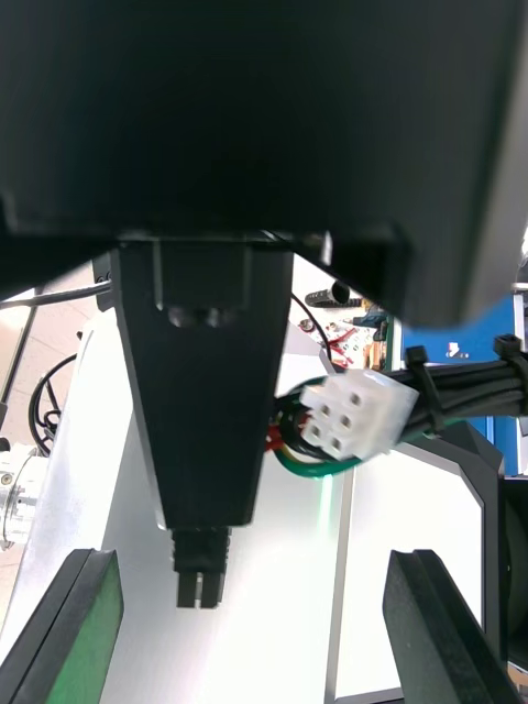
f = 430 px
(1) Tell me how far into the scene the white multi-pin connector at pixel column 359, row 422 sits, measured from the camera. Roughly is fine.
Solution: Estimated at 7 cm.
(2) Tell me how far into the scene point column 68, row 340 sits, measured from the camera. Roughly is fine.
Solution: About 261 cm from the camera.
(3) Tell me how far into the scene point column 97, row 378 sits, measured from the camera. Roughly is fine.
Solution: Estimated at 24 cm.
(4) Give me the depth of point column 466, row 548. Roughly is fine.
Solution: Estimated at 25 cm.
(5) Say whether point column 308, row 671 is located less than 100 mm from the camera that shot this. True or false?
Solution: false
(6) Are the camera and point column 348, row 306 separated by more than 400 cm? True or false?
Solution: false
